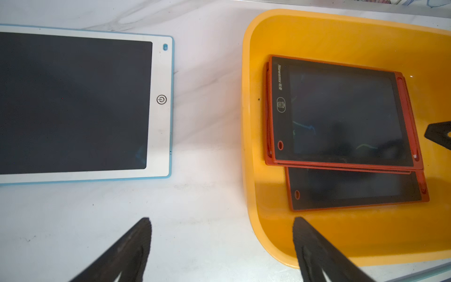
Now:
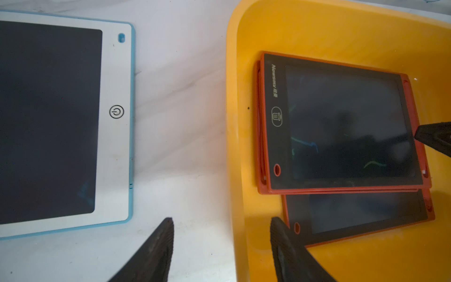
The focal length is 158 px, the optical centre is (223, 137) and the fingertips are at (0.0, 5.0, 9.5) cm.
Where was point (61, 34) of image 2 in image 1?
[125, 45]
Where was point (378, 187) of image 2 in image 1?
[370, 166]
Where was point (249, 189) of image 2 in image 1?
[258, 162]
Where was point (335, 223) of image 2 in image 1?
[331, 194]
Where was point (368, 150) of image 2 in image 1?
[360, 135]
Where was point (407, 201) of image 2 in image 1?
[402, 183]
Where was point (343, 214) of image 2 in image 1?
[338, 188]
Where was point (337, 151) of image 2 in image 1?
[332, 134]
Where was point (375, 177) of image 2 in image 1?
[367, 157]
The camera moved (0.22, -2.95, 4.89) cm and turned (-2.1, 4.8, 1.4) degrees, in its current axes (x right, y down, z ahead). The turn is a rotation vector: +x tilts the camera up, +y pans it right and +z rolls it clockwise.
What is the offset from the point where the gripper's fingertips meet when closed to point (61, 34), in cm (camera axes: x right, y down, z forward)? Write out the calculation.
Same point in image 1: (125, 45)
Lens distortion: small
With the camera's turn undone = (125, 45) rotated by (2.1, -4.8, -1.4) degrees = (100, 34)
Shift in x = 100 - 61 = 39 px
Pixels from centre = 100 - 223 = -123 px
Depth = (focal length * move right - pixels from centre * move ahead) / shift = (158 * 0.22 - (-123) * 4.89) / 39 = (34.76 - (-601.47)) / 39 = 636.23 / 39 = 16.3 cm
Right of the camera ≈ -16.7 cm
Down from the camera ≈ -10.0 cm
From the fingertips = (right, down, depth) - fingertips = (-16.7, -10.0, 16.3) - (0.0, 5.0, 9.5) = (-16.7, -15.0, 6.8) cm
Between the fingers? no
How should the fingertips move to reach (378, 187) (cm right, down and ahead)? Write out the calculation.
Same point in image 1: (370, 166)
Lens distortion: small
With the camera's turn undone = (370, 166) rotated by (2.1, -4.8, -1.4) degrees = (347, 155)
Shift in y = 155 - 187 = -32 px
Pixels from centre = 155 - 137 = 18 px
Depth = (focal length * move down - pixels from centre * move ahead) / shift = (158 * (-2.95) - 18 * 4.89) / (-32) = (-466.1 - 88.02) / (-32) = -554.12 / (-32) = 17.3 cm
Right of the camera ≈ 17.1 cm
Down from the camera ≈ 5.2 cm
From the fingertips = (right, down, depth) - fingertips = (17.1, 5.2, 17.3) - (0.0, 5.0, 9.5) = (17.1, 0.2, 7.8) cm
Between the fingers? no
